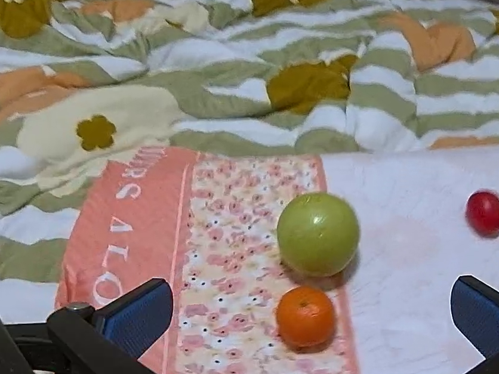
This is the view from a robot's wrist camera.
Would a ruler show the green fruit at (319,229) as wider than 30 mm?
Answer: yep
What's the length of the vector from the green fruit at (319,229) to the small red fruit at (484,208) (mm)? Just the number.
Answer: 137
depth from camera for the small red fruit at (484,208)
(in mm) Just the number.
Answer: 324
How much distance separates the camera from the green fruit at (319,229) (mm)? Just the number.
Answer: 275
